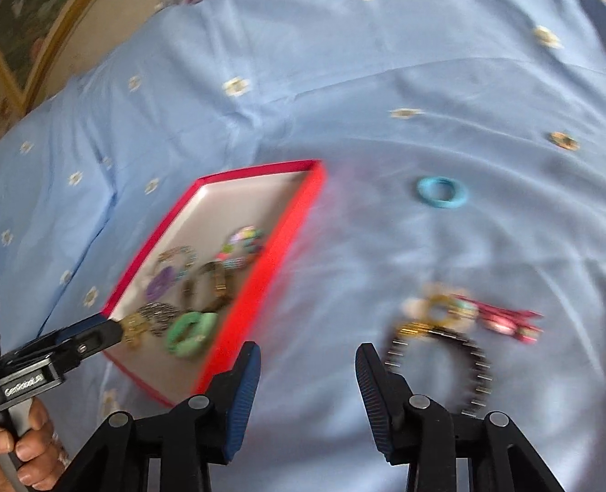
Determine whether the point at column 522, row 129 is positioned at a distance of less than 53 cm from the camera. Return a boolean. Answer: true
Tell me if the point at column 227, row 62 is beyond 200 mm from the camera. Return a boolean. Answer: true
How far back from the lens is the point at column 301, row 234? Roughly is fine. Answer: about 27 cm
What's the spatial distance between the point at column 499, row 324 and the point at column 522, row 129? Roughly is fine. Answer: about 27 cm
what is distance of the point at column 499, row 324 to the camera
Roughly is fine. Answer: about 12 cm
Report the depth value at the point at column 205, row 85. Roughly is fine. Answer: about 49 cm
